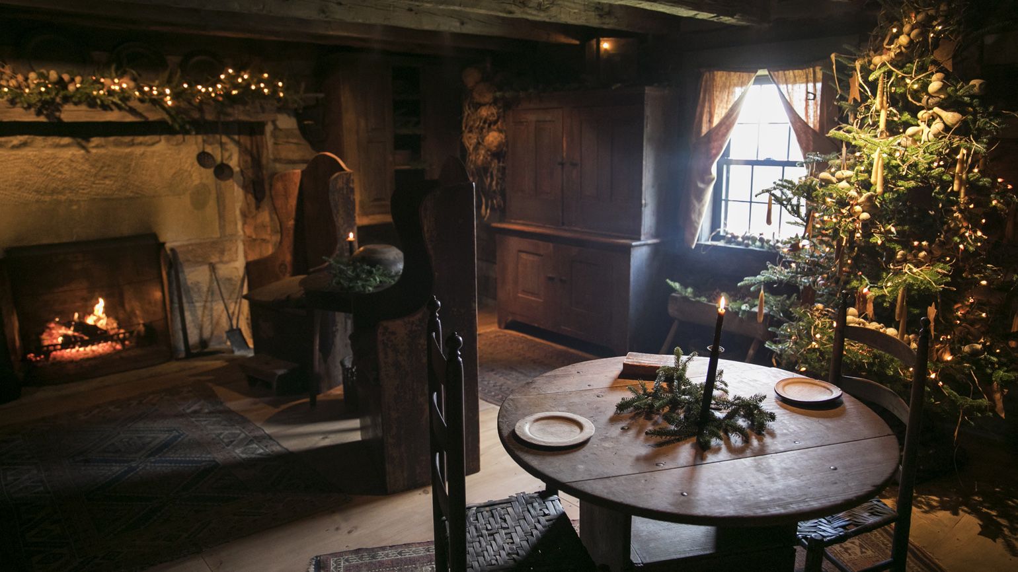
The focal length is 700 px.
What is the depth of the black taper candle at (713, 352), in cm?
194.7
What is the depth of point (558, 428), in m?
2.037
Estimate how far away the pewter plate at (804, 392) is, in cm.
227.7
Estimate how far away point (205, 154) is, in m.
5.297
